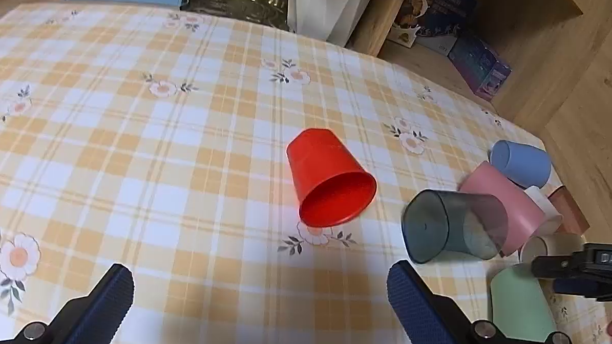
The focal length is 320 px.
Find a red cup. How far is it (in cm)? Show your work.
Location: (347, 190)
Endpoints: (289, 145), (354, 217)
Apparent span = sqrt((354 - 289)^2 + (217 - 145)^2) = 97 px
Real span ≈ 8.6 cm
Depth = focal length * real span / apparent span = 320 * 8.6 / 97 = 28.4 cm
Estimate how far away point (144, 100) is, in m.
0.31
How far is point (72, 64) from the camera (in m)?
0.33
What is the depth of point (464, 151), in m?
0.41
